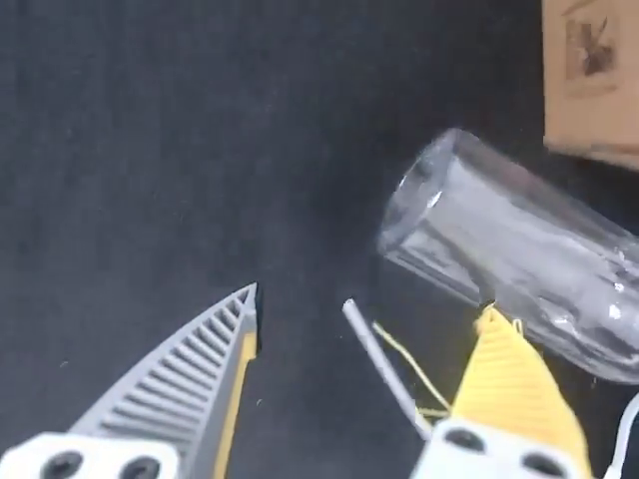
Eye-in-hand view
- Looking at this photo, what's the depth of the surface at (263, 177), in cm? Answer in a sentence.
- From the viewpoint of this photo, the surface at (263, 177) is 15.6 centimetres away.
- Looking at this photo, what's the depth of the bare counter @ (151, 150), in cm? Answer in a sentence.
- From the viewpoint of this photo, the bare counter @ (151, 150) is 15.6 centimetres away.
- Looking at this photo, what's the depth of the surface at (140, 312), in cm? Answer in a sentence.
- From the viewpoint of this photo, the surface at (140, 312) is 17.0 centimetres away.
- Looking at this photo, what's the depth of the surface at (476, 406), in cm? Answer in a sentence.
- From the viewpoint of this photo, the surface at (476, 406) is 9.1 centimetres away.
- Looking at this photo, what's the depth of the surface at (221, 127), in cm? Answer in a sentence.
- From the viewpoint of this photo, the surface at (221, 127) is 15.3 centimetres away.
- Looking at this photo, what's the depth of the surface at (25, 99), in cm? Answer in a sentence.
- From the viewpoint of this photo, the surface at (25, 99) is 15.4 centimetres away.
